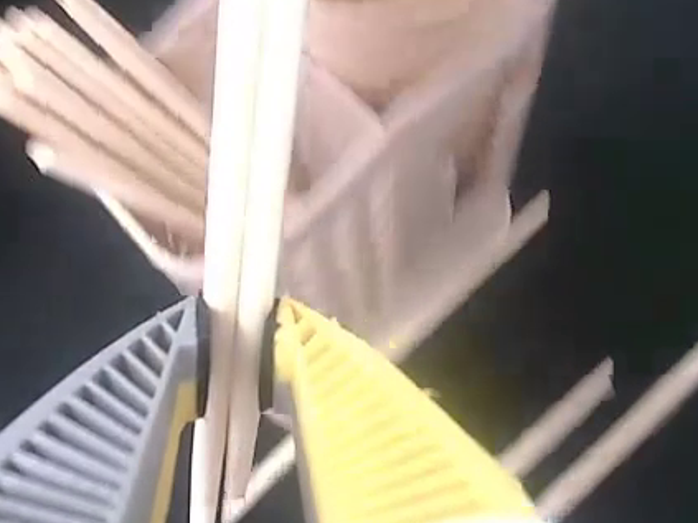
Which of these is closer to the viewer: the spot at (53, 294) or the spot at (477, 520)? the spot at (477, 520)
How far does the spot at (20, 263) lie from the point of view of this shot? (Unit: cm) approximately 38.7 centimetres
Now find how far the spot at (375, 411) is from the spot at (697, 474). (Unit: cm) approximately 25.3 centimetres
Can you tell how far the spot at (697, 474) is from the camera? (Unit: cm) approximately 31.0 centimetres
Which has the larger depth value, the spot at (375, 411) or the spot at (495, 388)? the spot at (495, 388)
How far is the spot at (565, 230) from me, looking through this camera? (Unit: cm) approximately 36.3 centimetres
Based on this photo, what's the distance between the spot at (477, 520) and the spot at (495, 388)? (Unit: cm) approximately 25.8 centimetres
